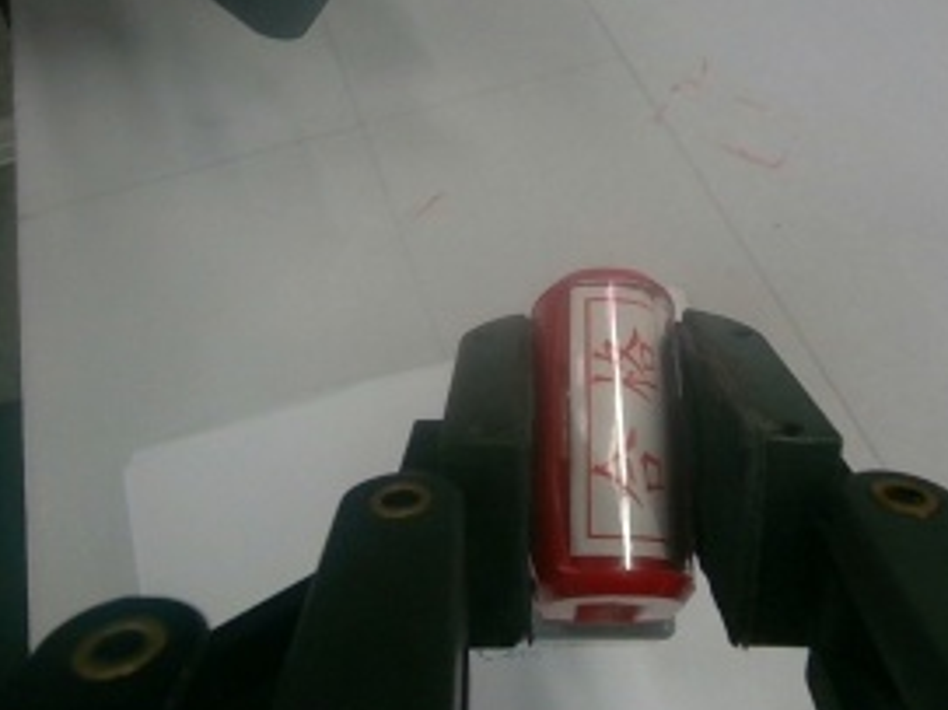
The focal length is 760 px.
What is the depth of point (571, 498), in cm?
8.5
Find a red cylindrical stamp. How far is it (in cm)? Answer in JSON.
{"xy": [613, 575], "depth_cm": 8.1}
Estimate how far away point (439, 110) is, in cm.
24.8
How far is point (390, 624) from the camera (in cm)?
5.5
